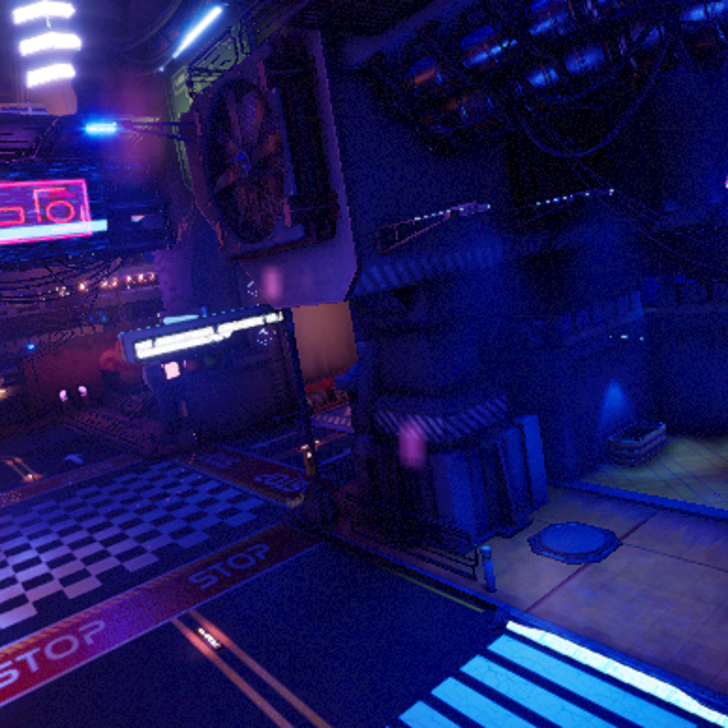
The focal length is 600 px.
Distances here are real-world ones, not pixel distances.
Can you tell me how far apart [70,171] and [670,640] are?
28.6 m

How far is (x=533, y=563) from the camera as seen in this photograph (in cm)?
1520

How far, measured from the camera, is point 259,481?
2497cm

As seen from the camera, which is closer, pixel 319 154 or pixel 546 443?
pixel 319 154

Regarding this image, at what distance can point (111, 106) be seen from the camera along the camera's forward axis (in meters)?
30.4

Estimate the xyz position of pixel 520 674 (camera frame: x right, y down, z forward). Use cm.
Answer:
(295, 591, 1175)

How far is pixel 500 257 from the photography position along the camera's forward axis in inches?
680

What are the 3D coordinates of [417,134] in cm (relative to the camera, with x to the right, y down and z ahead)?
(125, -553, 1440)

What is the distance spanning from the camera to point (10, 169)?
1004 inches

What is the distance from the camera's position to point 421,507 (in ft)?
56.0

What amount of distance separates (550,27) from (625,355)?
1373 cm

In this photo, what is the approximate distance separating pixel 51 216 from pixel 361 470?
1975cm

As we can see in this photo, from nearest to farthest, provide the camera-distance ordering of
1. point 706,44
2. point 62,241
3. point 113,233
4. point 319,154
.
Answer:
point 706,44, point 319,154, point 62,241, point 113,233

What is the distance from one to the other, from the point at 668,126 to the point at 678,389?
31.5 ft

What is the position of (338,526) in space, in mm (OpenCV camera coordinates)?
(-847, 5102, 19023)

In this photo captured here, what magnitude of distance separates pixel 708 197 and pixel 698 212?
643 millimetres

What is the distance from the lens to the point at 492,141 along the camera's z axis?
14.7 m

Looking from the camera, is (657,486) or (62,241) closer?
(657,486)

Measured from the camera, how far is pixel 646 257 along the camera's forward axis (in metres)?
26.6

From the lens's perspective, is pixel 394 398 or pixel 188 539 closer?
pixel 394 398

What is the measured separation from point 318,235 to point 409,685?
943 cm

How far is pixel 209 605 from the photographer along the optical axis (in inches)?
624

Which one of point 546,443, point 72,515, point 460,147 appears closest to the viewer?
point 460,147
